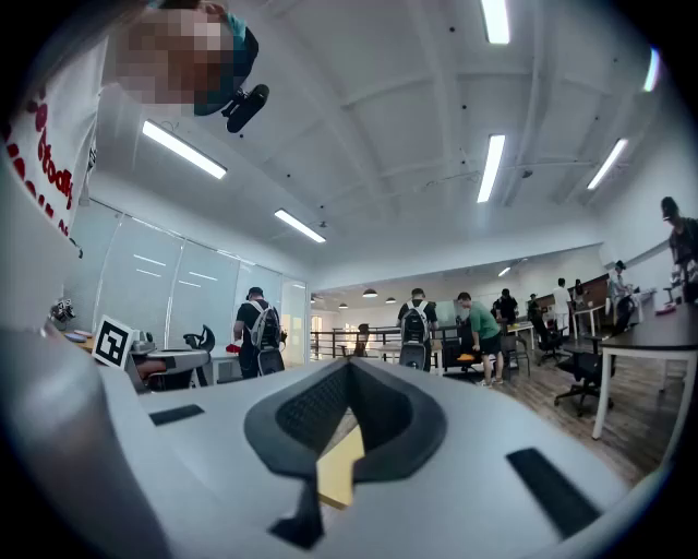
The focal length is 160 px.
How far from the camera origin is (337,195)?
324.1cm

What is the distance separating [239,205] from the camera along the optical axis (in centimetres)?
295.6

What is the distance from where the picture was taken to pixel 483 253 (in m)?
2.839

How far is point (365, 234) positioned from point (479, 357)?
362.9 cm

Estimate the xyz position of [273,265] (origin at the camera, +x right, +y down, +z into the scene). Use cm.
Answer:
(-174.2, -27.4, 355.0)

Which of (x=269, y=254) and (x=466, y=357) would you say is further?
(x=269, y=254)

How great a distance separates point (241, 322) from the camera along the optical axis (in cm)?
161.5

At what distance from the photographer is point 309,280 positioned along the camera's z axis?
449.0 cm

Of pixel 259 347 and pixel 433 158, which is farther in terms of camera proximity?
pixel 433 158

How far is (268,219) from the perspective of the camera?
3.504 meters

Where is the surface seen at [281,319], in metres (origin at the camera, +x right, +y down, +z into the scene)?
(-1.565, 0.958, 3.591)

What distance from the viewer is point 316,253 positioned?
189.62 inches

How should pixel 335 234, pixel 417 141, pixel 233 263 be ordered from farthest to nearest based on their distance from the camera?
pixel 335 234, pixel 233 263, pixel 417 141

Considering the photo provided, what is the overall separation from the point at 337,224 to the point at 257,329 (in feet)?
10.707

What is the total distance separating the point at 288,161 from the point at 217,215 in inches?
67.09

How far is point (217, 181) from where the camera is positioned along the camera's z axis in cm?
234.2

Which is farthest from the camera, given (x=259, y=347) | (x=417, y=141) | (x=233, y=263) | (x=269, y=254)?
(x=269, y=254)

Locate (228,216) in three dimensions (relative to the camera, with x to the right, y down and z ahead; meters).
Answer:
(-2.412, -1.218, 2.741)

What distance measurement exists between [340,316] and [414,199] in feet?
14.664

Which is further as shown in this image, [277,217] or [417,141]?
[277,217]

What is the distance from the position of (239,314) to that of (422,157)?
11.866 feet

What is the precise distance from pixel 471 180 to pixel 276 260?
4.535m

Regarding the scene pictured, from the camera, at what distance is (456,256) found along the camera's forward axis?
310.5 centimetres
